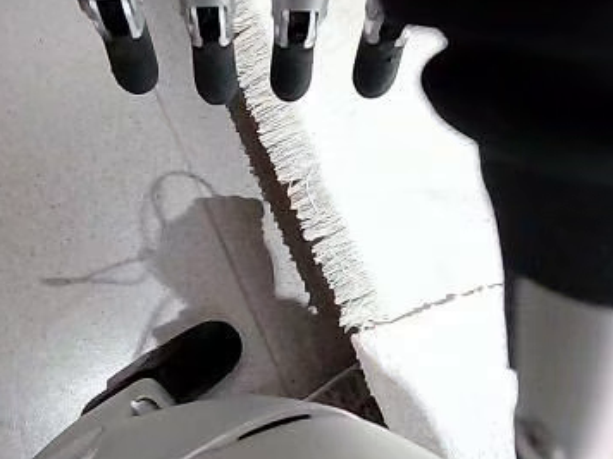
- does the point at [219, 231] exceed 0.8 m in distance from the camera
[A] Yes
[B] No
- B
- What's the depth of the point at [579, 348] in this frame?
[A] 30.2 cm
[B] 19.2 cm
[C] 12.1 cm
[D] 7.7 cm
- D
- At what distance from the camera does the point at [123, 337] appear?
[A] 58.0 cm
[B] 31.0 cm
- A
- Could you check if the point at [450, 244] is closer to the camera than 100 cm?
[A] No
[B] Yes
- B
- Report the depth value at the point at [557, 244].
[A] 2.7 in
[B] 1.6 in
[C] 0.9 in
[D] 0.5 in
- A
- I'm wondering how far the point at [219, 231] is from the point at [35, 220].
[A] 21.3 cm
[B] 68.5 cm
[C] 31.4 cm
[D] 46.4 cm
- A
